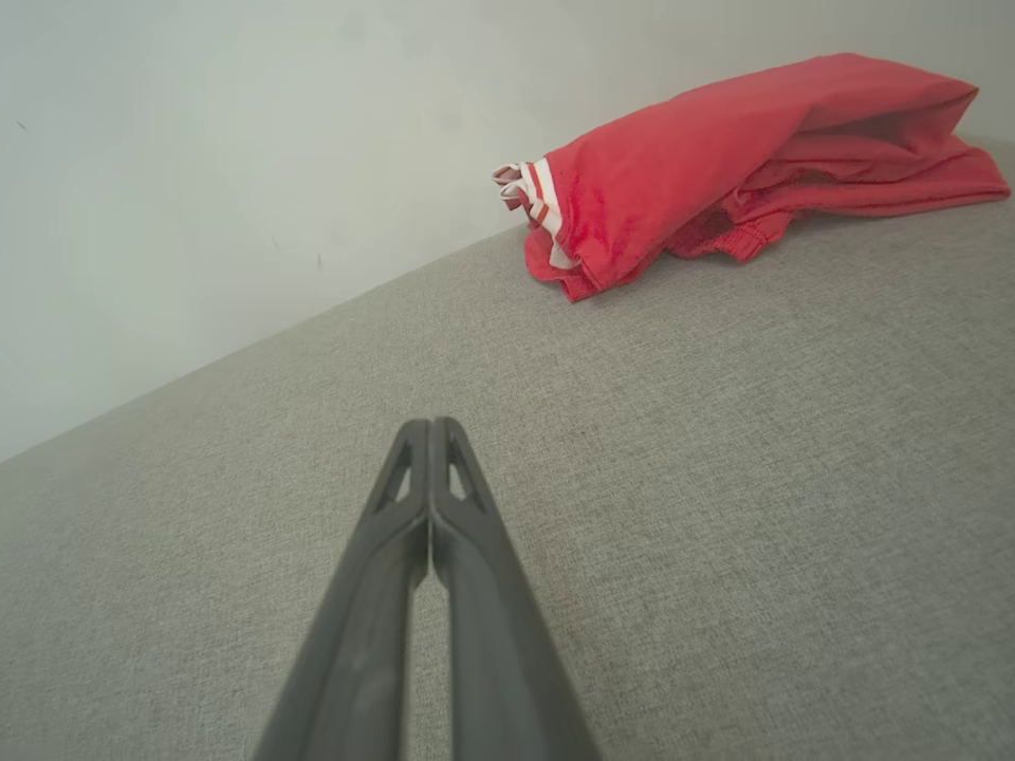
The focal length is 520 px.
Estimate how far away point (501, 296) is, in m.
0.33
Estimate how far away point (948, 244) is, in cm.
22.2
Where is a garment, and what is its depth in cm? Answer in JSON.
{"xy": [756, 159], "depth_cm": 24.0}
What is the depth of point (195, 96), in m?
0.50
